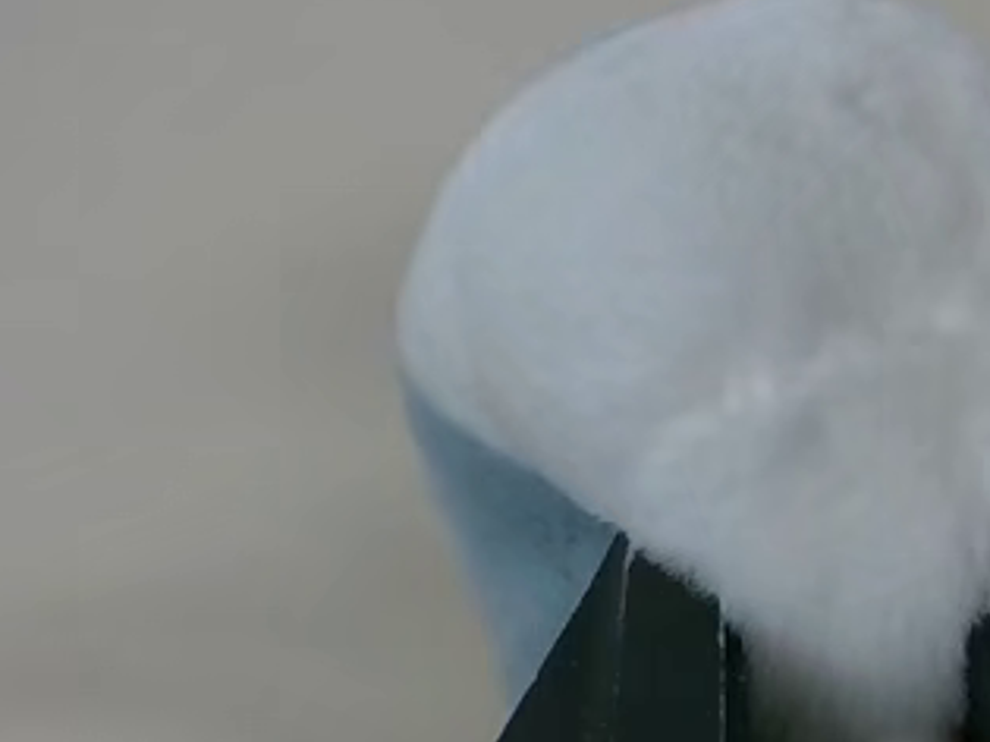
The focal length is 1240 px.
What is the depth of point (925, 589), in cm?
6.9
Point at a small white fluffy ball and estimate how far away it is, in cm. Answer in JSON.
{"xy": [777, 337], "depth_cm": 7.2}
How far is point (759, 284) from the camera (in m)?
0.07
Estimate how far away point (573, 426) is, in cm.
7.7
